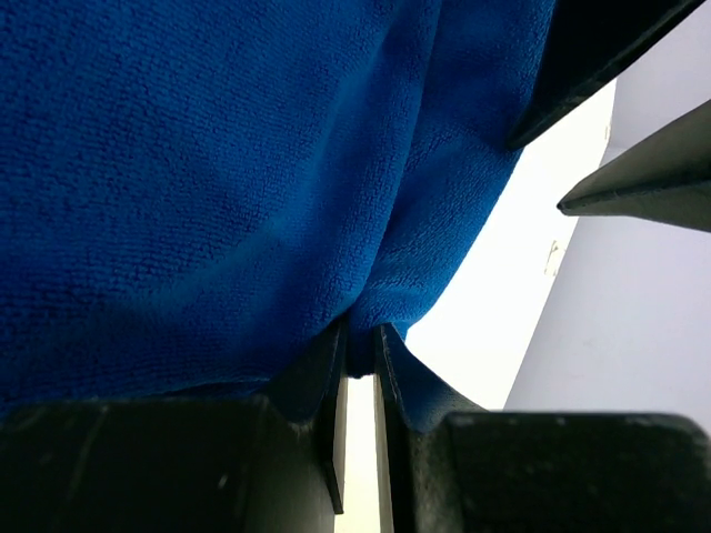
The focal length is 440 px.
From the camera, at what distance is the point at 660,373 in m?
0.551

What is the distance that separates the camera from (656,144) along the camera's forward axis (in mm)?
106

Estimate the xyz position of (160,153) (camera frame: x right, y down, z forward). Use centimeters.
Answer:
(-4.3, -2.5, 9.2)

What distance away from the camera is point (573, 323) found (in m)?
0.614

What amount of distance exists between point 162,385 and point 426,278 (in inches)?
3.44

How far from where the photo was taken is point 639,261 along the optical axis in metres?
0.616

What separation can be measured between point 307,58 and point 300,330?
0.261 feet

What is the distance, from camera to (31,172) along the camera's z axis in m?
0.075

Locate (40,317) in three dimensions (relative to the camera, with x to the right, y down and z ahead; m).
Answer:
(-0.059, 0.008, 0.078)

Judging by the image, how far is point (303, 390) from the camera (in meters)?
0.083

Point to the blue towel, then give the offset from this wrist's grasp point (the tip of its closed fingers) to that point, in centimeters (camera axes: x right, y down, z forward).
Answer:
(223,167), offset (-3.3, -4.4, -4.4)

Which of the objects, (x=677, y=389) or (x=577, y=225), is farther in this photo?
(x=577, y=225)

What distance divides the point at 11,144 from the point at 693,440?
99mm

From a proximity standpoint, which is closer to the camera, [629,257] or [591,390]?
[591,390]

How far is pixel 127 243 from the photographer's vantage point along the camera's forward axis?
90mm

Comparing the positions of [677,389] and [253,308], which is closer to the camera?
[253,308]

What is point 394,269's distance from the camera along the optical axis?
148 millimetres

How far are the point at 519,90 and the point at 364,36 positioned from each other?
54 mm
